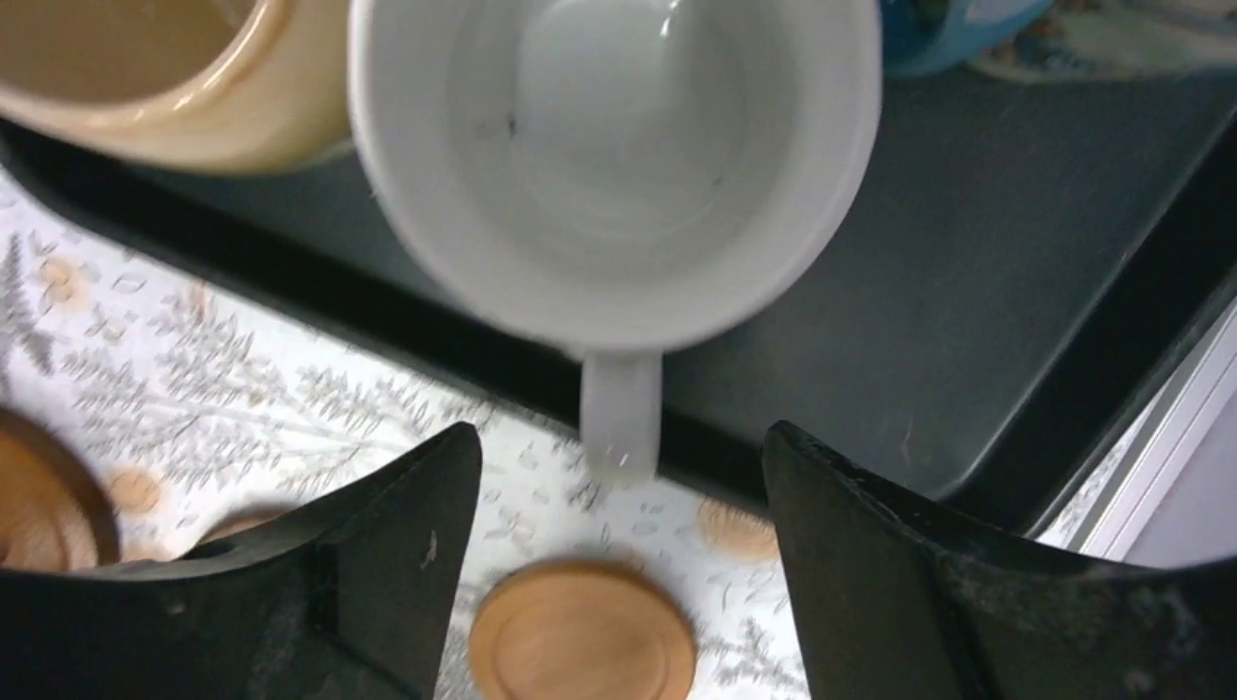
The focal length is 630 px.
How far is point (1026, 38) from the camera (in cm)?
13.7
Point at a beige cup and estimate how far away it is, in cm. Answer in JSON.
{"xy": [234, 110], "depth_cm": 11.1}
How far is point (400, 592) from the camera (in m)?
0.098
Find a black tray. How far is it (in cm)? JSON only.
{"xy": [1016, 288], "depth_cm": 20.0}
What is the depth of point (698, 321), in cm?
11.6
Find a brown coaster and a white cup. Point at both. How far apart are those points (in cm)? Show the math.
Brown coaster: pixel (581, 633), depth ≈ 24.3 cm
White cup: pixel (616, 145), depth ≈ 18.6 cm
Difference in the image plane ≈ 17.0 cm
Depth difference = 24.3 − 18.6 = 5.7 cm
Distance = √(difference in the image plane² + depth difference²) = √(17.0² + 5.7²) = 17.9 cm
